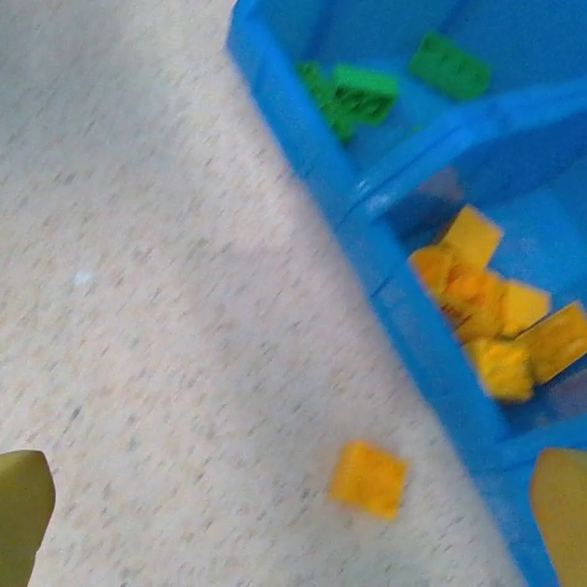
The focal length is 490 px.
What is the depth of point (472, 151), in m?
0.232
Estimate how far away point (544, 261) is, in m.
0.362
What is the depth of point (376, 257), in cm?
25.7
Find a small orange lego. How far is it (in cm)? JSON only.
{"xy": [368, 480], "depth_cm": 24.6}
